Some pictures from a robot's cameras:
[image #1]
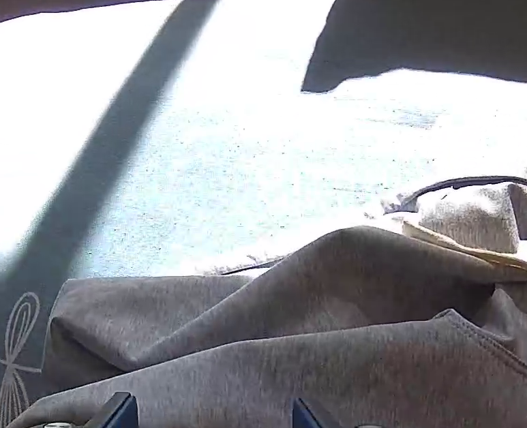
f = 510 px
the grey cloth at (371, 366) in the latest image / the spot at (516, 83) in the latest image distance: 14.0 in.
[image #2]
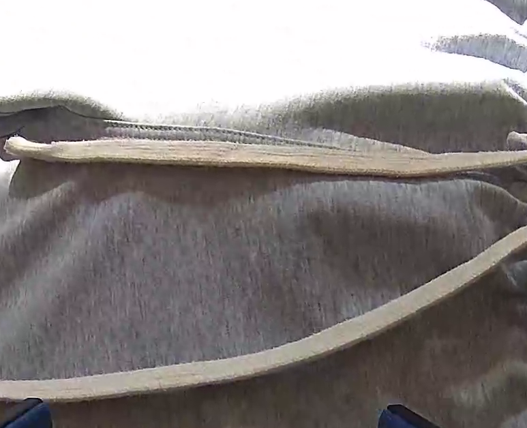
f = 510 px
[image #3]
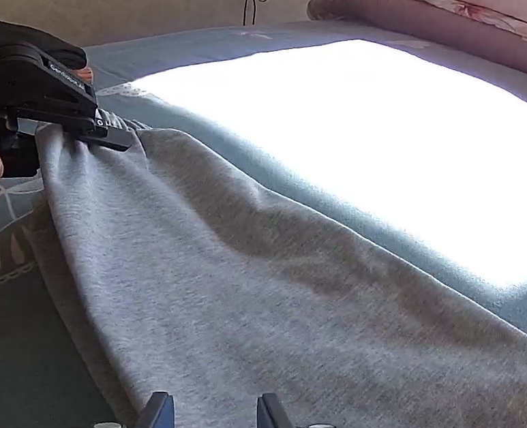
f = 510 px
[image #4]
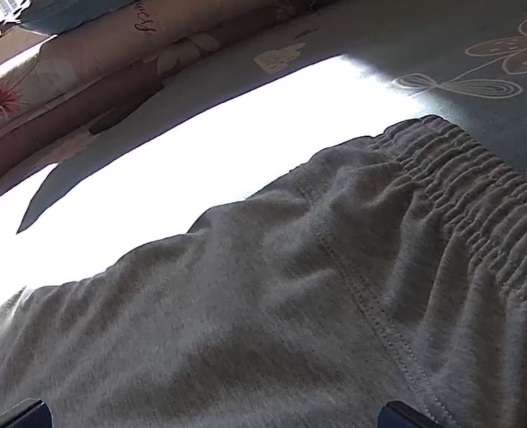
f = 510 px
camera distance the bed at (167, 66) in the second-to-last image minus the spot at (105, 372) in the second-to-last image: 20.6 in.
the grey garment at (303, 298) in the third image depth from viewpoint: 12.0 in.
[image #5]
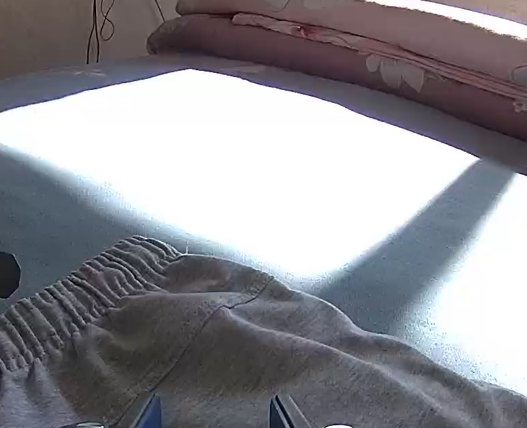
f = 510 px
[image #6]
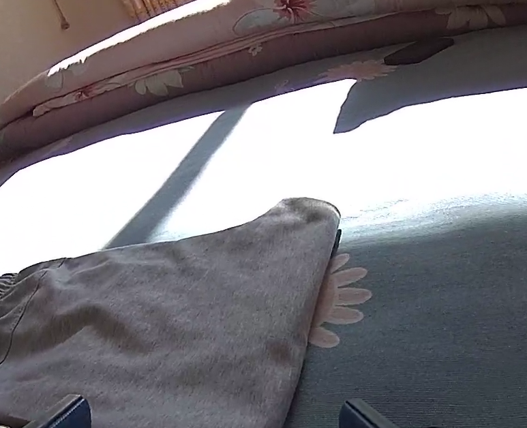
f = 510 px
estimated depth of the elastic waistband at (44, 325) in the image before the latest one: 8.8 in.
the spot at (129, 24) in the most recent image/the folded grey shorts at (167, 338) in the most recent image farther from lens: The spot at (129, 24) in the most recent image.
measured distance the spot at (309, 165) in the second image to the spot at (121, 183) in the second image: 3.2 in.
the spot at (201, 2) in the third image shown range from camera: 64.1 in.
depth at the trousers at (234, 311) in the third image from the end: 8.5 in.
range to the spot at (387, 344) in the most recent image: 11.8 in.
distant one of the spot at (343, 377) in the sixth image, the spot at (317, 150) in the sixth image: The spot at (317, 150) in the sixth image.
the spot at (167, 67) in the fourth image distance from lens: 36.9 in.
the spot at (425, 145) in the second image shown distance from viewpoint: 8.5 in.
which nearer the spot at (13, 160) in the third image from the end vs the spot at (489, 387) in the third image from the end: The spot at (489, 387) in the third image from the end.
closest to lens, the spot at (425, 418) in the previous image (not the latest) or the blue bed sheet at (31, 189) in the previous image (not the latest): The spot at (425, 418) in the previous image (not the latest).
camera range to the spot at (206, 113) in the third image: 23.2 in.
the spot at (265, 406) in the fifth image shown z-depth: 7.8 in.
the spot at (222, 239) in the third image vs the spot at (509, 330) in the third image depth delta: 3.6 in.
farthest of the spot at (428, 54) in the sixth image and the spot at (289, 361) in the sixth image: The spot at (428, 54) in the sixth image.
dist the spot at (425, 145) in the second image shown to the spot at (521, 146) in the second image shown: 1.8 in.
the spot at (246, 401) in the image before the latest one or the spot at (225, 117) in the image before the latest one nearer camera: The spot at (246, 401) in the image before the latest one.
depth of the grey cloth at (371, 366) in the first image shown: 9.1 in.
